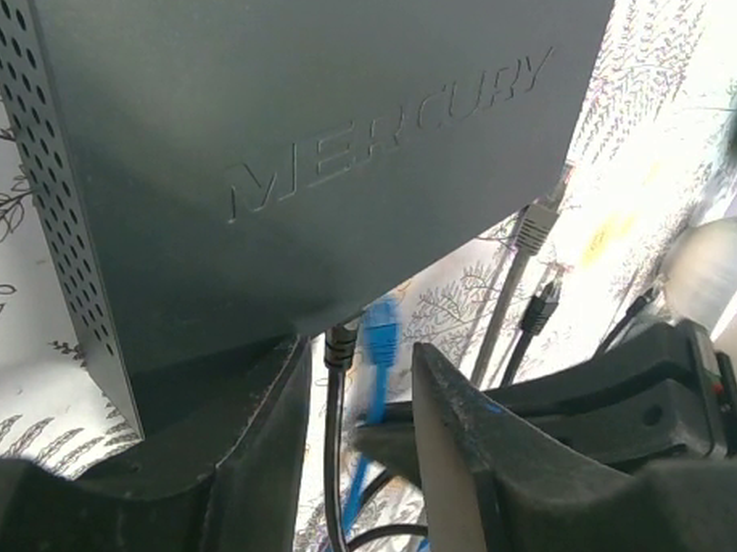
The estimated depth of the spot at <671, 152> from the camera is 0.395 m.
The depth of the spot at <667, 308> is 0.572 m.
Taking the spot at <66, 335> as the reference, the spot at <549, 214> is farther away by 0.128 m.
